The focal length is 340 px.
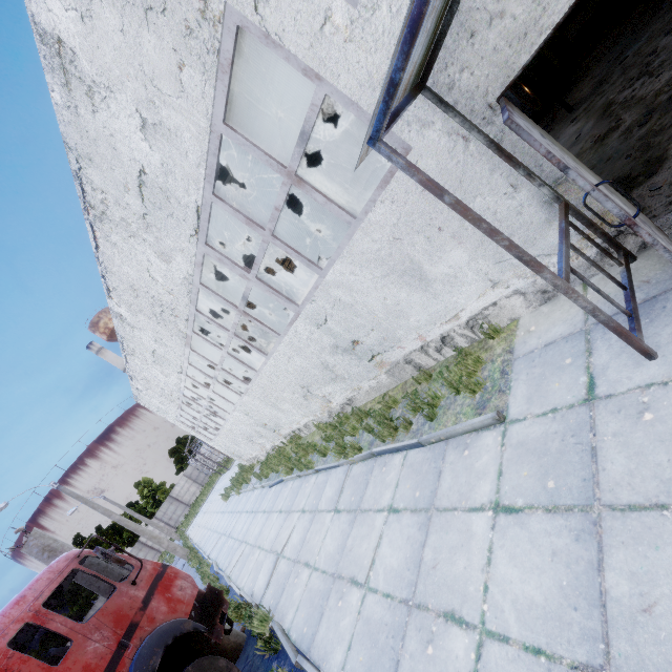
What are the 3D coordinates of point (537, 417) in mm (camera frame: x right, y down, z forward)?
(2169, 878, 3625)

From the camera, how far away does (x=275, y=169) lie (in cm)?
484

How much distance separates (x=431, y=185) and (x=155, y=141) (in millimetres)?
4864

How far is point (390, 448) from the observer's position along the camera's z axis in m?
5.87

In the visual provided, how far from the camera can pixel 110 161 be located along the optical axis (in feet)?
19.7

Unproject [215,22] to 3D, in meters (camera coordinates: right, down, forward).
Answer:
(-1.34, -3.49, 3.74)

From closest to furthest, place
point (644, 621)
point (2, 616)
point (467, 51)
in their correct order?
point (644, 621)
point (467, 51)
point (2, 616)

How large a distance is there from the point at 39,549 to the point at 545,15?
10496mm

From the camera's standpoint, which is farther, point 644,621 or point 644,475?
point 644,475

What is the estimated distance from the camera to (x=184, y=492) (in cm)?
4669

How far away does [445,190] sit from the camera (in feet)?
8.50

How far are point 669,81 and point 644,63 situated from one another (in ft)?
5.33

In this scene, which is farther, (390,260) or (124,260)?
(124,260)

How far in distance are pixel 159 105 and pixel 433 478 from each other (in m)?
6.48

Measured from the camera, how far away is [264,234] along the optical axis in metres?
5.88

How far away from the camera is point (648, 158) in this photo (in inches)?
172

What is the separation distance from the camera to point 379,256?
5.19 metres

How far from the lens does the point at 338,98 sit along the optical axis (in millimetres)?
3834

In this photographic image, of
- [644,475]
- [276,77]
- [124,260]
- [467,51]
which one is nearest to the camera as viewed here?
[644,475]

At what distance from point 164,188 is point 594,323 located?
679 centimetres

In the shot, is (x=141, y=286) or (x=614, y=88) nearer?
(x=614, y=88)

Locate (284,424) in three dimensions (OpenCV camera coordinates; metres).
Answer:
(-1.96, 3.34, 12.66)

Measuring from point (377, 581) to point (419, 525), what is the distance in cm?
93
